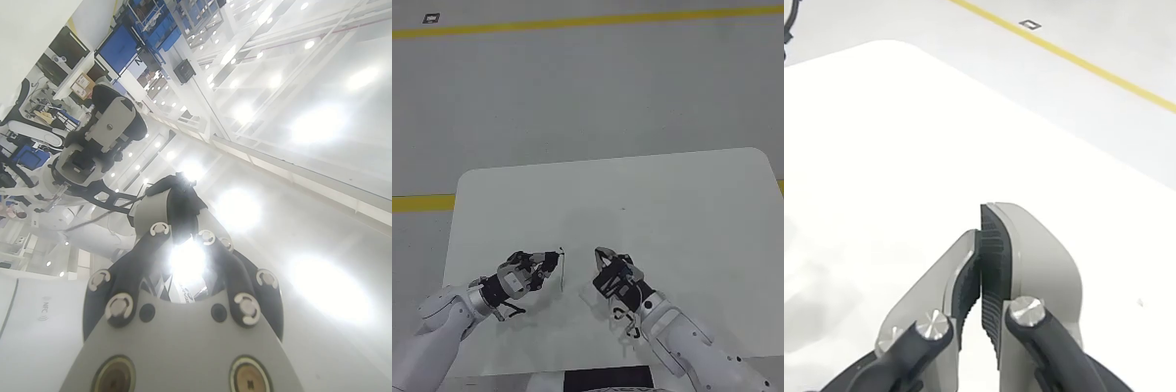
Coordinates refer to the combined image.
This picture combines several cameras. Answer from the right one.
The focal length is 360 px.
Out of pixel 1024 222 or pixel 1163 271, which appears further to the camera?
pixel 1163 271

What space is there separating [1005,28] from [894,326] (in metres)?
2.604

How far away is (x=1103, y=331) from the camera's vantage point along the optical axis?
295 mm

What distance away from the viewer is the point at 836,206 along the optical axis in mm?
344

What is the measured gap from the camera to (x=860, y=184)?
0.371 m

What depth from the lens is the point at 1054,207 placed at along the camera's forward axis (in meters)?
0.394

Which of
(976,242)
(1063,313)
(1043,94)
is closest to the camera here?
(1063,313)

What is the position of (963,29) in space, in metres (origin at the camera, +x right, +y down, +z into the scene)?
(-0.107, -1.031, 2.324)

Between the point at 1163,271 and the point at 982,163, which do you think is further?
the point at 982,163

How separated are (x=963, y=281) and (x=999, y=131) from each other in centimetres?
39.9

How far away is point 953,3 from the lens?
2576mm

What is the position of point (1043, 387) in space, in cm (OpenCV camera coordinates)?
(1.4, 4.3, 7.5)

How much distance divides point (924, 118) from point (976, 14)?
7.618 ft

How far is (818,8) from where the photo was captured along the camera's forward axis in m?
2.194

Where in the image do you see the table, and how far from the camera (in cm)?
(1156, 309), 31.7 cm

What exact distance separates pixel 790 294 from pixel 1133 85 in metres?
2.225

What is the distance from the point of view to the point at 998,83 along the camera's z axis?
1.947 metres

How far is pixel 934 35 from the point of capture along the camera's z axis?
2.211 meters
